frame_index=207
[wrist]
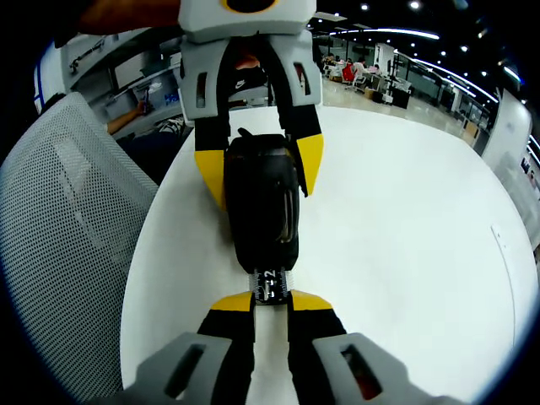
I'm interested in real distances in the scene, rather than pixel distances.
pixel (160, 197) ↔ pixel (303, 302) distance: 21.1 cm
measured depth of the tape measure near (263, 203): 10.1 cm
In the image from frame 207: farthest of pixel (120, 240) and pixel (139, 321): pixel (120, 240)
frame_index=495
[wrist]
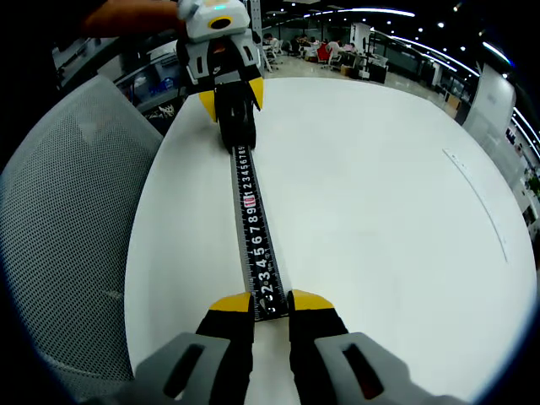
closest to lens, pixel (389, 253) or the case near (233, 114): pixel (389, 253)
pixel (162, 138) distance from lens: 28.8 cm
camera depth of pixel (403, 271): 12.5 cm
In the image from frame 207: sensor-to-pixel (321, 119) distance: 34.4 cm
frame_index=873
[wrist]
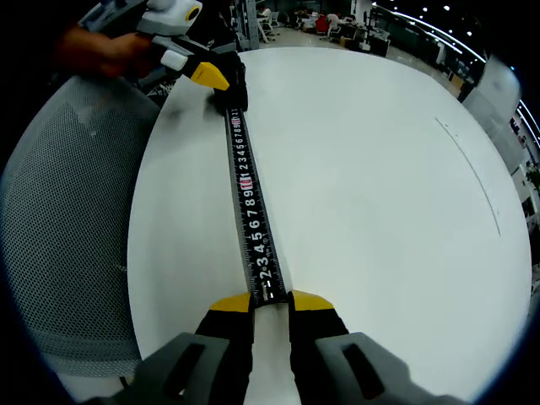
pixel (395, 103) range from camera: 24.2 cm
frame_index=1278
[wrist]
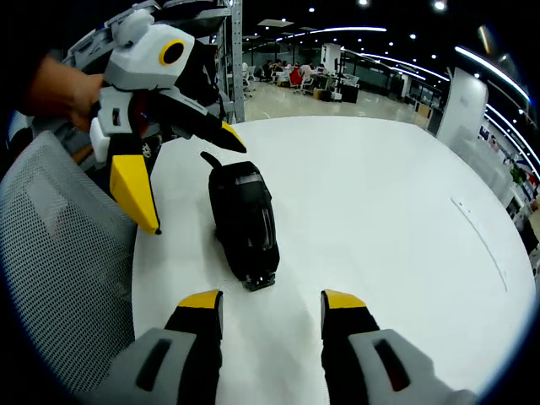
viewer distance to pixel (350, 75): 346.9 cm
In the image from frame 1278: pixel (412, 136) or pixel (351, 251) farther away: pixel (412, 136)
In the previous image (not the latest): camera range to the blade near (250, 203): 14.6 cm
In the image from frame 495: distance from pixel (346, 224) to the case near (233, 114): 17.3 cm
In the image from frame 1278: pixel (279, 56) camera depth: 420.8 cm
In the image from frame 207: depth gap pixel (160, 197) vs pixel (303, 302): 11.3 cm
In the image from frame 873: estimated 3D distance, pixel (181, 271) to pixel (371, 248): 17.0 cm
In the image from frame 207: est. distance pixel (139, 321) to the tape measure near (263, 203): 15.4 cm
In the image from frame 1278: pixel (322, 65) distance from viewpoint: 380.0 cm
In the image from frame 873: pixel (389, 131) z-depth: 20.3 cm
